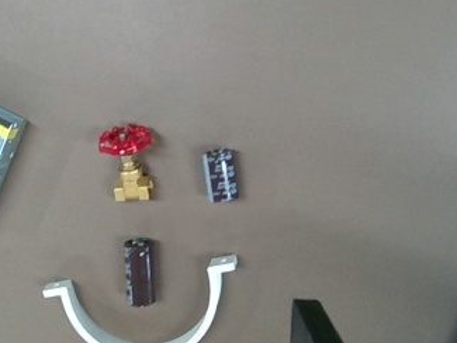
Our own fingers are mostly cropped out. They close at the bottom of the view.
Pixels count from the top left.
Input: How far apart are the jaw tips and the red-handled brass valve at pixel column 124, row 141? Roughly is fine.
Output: roughly 35 cm
